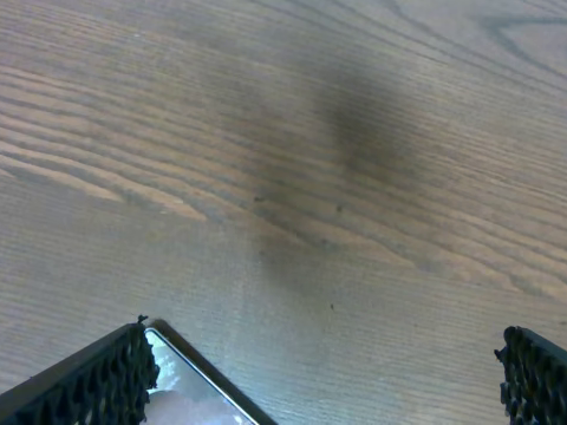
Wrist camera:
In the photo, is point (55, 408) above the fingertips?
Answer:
No.
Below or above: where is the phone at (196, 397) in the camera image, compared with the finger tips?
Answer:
Below.
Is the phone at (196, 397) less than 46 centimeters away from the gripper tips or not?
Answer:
Yes.
